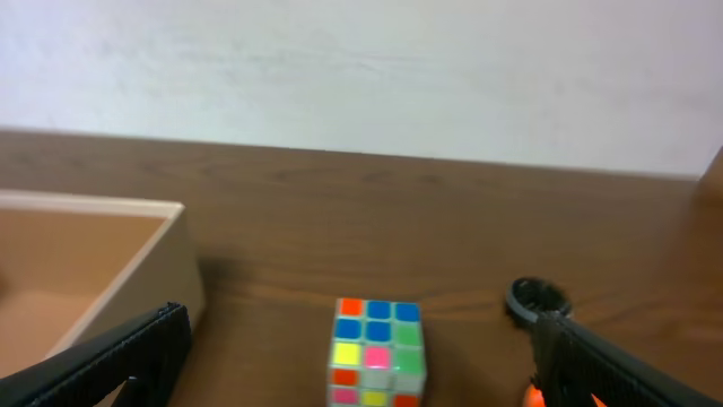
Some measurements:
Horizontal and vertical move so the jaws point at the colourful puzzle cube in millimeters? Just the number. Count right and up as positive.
(+11, -106)

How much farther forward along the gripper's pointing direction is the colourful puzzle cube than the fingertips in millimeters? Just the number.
80

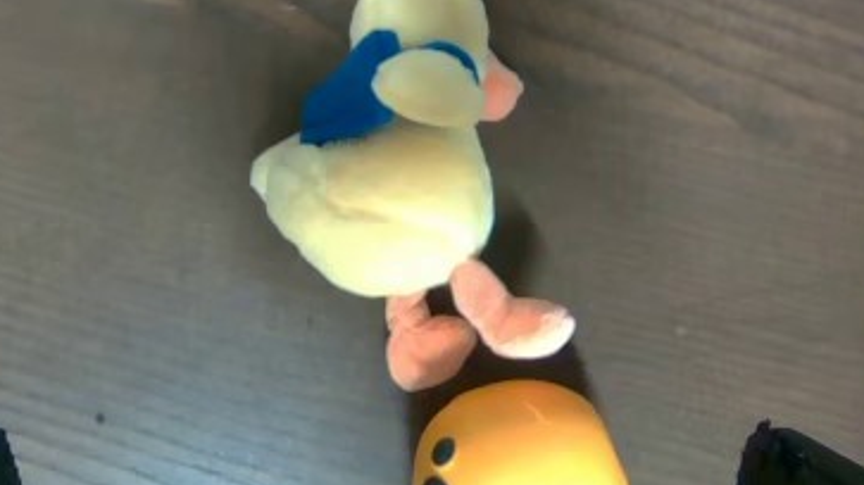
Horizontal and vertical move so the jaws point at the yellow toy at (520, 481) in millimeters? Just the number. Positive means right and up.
(+43, -98)

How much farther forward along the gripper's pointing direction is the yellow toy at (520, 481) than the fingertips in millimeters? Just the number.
91

